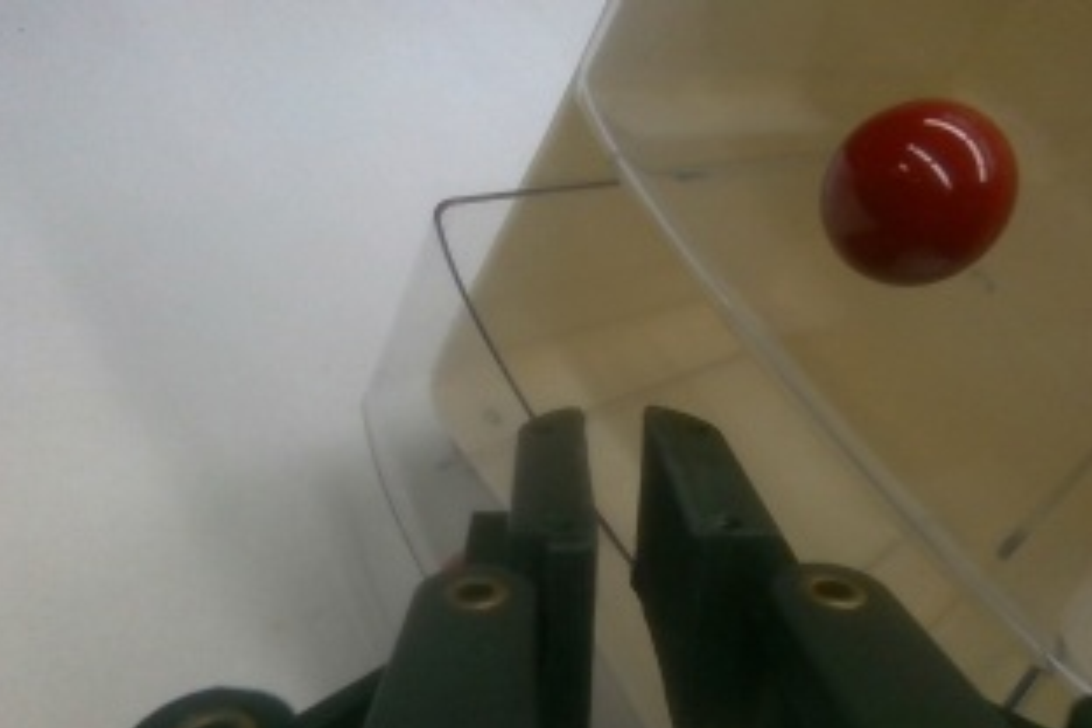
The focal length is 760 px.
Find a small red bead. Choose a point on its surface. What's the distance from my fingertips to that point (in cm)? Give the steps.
Where the fingertips would meet: at (605, 464), depth: about 11.2 cm
Small red bead: at (925, 173), depth: about 7.0 cm
Ahead = object depth - fingertip depth = 7.0 - 11.2 = -4.2 cm
Right of the fingertips: about 2.6 cm
Down from the fingertips: about -2.9 cm
Straight-line distance = sqrt(ahead^2 + right^2 + down^2) = sqrt((-4.2)^2 + 2.6^2 + (-2.9)^2) = 5.7 cm
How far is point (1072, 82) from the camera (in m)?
0.197
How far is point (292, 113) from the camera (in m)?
0.261
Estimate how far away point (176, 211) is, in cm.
21.5
